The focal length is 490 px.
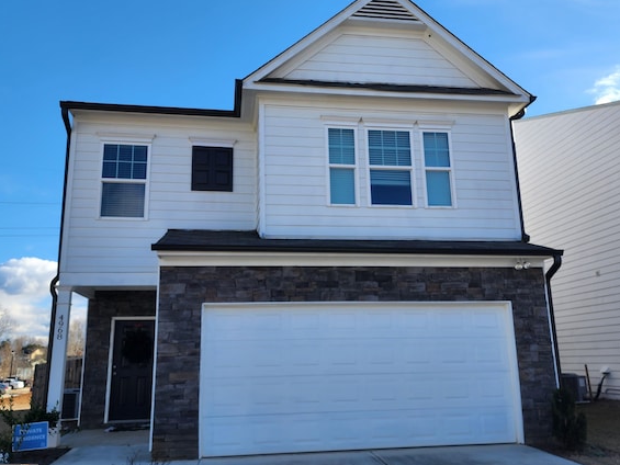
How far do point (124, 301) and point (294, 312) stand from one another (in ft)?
15.3

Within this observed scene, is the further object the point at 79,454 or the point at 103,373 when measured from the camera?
the point at 103,373

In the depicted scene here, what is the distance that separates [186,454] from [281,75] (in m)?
6.60

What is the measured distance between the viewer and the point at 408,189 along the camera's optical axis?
906 cm

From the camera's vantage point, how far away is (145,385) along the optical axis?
10416mm

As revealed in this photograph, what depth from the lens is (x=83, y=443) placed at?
8.41m

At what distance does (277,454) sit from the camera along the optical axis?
284 inches

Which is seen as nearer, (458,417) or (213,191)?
(458,417)

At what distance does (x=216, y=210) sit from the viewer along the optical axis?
9.55m

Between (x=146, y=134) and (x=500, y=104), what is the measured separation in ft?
22.7

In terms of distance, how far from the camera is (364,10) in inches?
377

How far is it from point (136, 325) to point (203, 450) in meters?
4.28

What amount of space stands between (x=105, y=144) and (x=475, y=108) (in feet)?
23.6

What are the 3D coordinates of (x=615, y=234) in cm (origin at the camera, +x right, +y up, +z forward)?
(760, -4, 1227)

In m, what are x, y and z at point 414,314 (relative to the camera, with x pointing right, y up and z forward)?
(1.70, -1.33, 8.06)

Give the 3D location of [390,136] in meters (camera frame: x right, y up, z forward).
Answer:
(1.50, 1.81, 9.23)

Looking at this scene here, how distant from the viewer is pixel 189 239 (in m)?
7.97

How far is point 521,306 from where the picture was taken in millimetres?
8230

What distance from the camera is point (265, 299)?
7630 mm

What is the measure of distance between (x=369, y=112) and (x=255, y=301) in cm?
418

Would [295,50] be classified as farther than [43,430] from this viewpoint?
Yes
